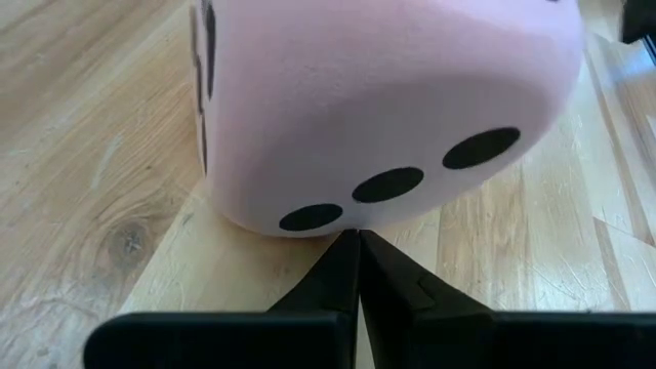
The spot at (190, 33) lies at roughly 12cm from the camera.
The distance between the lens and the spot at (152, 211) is 9cm.
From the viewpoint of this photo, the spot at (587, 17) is 29cm away.
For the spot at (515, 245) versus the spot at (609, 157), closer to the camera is the spot at (515, 245).
